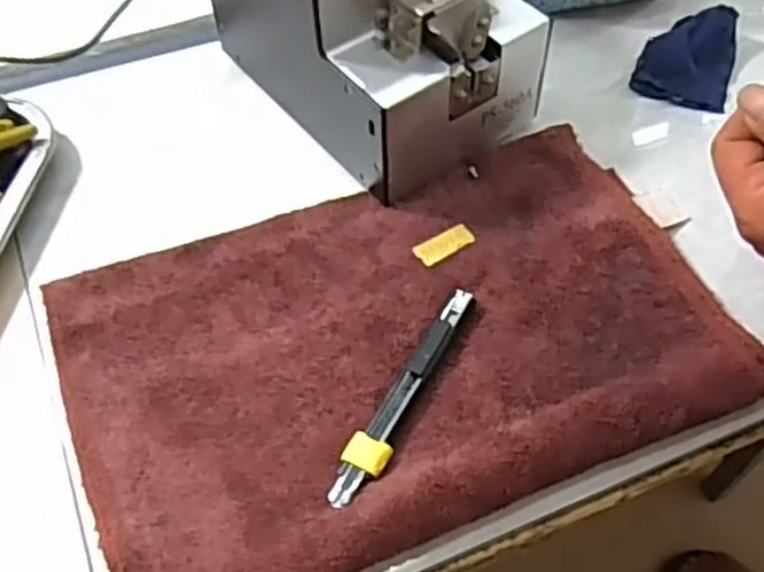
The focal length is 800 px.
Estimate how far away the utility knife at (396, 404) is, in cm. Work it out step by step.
Opposite edges: (461, 289), (335, 509)
Actual span across the view ~ 12.8 cm
Span in the image = sqrt((461 - 335)**2 + (509 - 289)**2) = 254 px
Distance from the camera = focal length * actual span / span in the image = 800 * 12.8 / 254 = 40.3 cm
